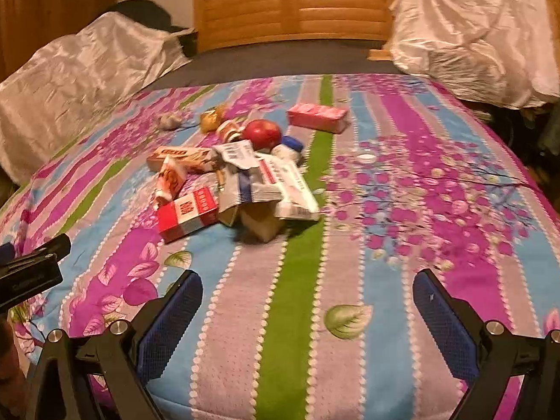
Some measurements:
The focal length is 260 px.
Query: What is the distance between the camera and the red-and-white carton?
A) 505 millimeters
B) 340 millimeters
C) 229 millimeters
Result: B
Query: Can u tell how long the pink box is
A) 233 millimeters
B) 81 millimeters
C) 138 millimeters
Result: C
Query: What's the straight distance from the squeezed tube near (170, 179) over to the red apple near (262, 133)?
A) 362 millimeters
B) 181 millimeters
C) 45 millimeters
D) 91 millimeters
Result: B
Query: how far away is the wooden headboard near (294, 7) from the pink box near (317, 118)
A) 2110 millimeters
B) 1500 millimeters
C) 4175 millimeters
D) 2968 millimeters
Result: B
